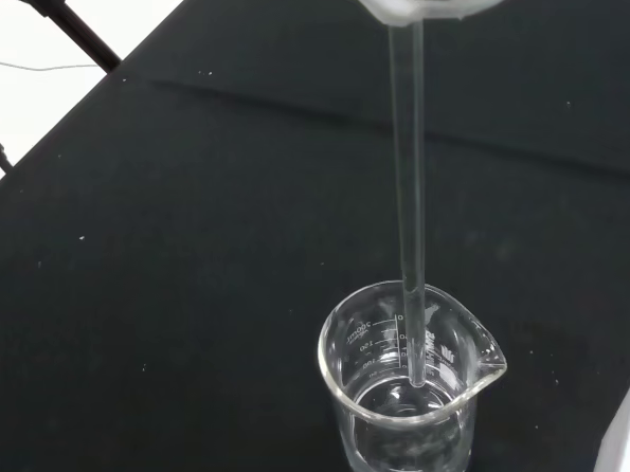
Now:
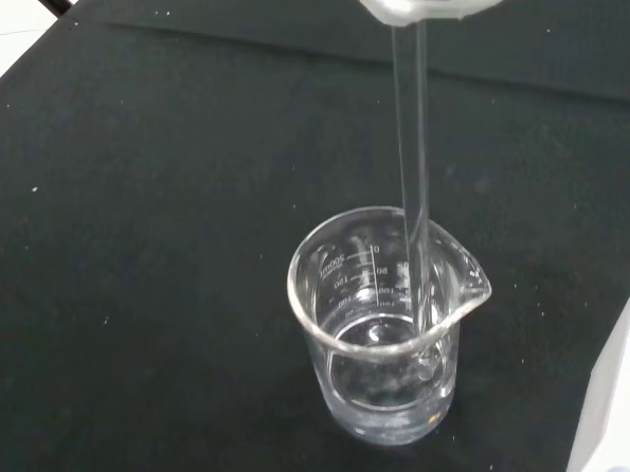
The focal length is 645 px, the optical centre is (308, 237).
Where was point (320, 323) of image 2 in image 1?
[345, 383]
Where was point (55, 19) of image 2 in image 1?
[104, 74]
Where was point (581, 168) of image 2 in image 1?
[597, 241]
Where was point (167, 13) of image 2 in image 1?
[210, 73]
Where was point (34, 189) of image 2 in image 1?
[80, 238]
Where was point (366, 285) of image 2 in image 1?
[390, 349]
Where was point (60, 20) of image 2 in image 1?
[109, 76]
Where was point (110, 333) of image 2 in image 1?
[146, 381]
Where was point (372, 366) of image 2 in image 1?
[393, 433]
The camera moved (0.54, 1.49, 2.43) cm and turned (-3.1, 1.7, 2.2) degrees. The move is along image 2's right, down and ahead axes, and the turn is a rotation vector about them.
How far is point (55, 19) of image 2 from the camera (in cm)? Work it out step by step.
Match in image 1: (104, 74)
Lens distortion: small
Corrected for the turn = (104, 74) rotated by (3.1, -1.7, -2.2) degrees = (72, 43)
Disparity in y = 43 - 19 = 24 px
Pixels from centre = 43 - 237 = -194 px
Depth = (focal length * move down - pixels from centre * move ahead) / disparity = (645 * 1.49 - (-194) * 2.43) / 24 = (961.05 - (-471.42)) / 24 = 1432.47 / 24 = 59.7 cm
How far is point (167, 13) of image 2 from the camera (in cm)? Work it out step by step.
Match in image 1: (210, 73)
Lens distortion: small
Corrected for the turn = (210, 73) rotated by (3.1, -1.7, -2.2) degrees = (182, 39)
Disparity in y = 39 - 13 = 26 px
Pixels from centre = 39 - 237 = -198 px
Depth = (focal length * move down - pixels from centre * move ahead) / disparity = (645 * 1.49 - (-198) * 2.43) / 26 = (961.05 - (-481.14)) / 26 = 1442.19 / 26 = 55.5 cm
